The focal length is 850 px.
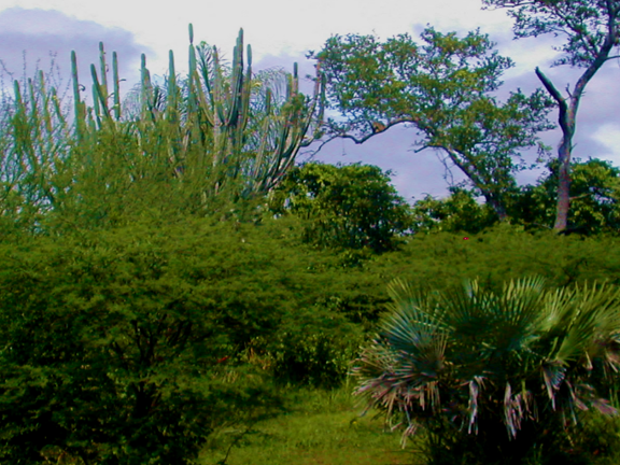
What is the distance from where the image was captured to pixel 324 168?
23.0 meters

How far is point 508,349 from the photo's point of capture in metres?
8.36

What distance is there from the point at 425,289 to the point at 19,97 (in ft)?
25.5

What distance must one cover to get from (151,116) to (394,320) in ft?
35.0

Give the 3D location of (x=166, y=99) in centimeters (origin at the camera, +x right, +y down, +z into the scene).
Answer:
(-351, -325, 2089)

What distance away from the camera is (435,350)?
8.85 meters

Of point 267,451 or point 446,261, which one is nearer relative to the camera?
point 267,451

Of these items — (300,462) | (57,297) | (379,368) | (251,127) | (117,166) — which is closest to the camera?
(57,297)

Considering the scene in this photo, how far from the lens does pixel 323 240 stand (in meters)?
21.9

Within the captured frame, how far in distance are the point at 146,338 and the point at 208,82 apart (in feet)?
42.3

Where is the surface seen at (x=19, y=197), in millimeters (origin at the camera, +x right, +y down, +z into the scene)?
(-4115, -496, 12126)

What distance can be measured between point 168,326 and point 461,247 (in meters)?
8.10

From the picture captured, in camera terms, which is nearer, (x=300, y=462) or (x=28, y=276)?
(x=28, y=276)

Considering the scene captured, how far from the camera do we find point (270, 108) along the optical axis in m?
21.3

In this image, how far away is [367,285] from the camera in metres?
13.0

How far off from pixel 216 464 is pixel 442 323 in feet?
10.6

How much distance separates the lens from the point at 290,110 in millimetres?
21598

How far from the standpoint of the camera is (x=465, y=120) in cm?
2298

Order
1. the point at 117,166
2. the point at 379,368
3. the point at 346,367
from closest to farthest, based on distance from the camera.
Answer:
the point at 379,368 < the point at 117,166 < the point at 346,367

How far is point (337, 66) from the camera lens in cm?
2487

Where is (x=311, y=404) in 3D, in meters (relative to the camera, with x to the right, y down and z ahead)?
(0.03, 3.25, 16.11)

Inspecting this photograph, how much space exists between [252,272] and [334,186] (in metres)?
14.1

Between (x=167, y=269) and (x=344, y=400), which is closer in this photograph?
(x=167, y=269)
